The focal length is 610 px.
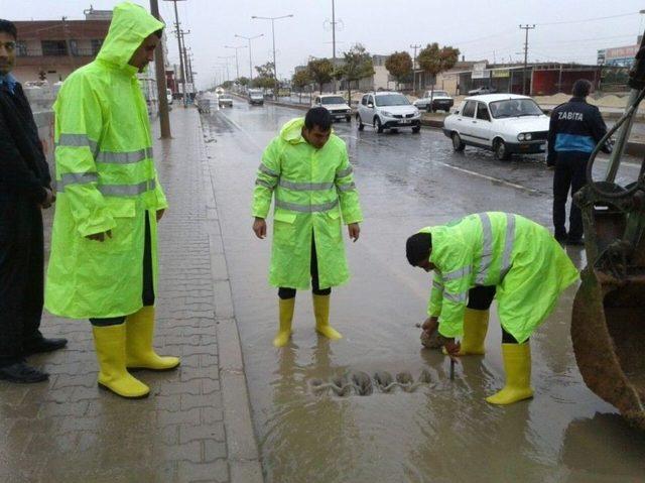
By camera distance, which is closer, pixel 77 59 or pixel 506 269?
pixel 506 269

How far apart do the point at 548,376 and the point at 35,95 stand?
9.78 m

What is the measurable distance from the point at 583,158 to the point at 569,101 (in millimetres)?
704

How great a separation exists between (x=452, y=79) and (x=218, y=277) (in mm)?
78110

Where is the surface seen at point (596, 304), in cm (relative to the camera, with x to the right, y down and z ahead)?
(137, 31, 307)

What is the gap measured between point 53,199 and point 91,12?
81.5m

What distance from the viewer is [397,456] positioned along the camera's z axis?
313 cm

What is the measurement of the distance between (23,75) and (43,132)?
63402 millimetres

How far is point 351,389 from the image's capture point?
3.84 metres

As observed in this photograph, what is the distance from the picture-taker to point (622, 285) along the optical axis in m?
3.12

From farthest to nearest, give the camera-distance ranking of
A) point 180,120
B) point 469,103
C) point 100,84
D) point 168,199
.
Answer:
point 180,120 → point 469,103 → point 168,199 → point 100,84

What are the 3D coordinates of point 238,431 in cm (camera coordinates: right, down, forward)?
(-43, 96, 311)

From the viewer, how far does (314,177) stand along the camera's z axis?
4.16m

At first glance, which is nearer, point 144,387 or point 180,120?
point 144,387

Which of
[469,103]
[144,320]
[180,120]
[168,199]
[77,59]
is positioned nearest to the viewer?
[144,320]

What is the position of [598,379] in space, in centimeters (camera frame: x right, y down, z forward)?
(139, 69, 309)

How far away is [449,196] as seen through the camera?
10594mm

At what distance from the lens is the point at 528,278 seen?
10.9 ft

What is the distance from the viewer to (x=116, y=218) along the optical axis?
316 cm

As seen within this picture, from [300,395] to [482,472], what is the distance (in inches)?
47.7

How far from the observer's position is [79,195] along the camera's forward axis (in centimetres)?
300

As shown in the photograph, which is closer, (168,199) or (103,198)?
(103,198)

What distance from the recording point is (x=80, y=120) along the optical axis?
2986 mm
